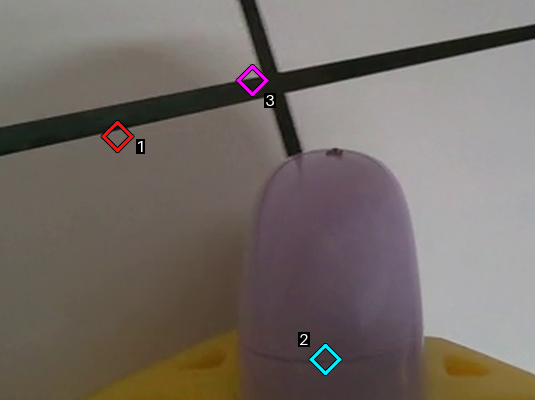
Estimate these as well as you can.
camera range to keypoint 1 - 100 millimetres
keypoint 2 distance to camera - 61 millimetres
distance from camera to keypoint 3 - 113 millimetres
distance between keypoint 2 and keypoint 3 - 64 millimetres
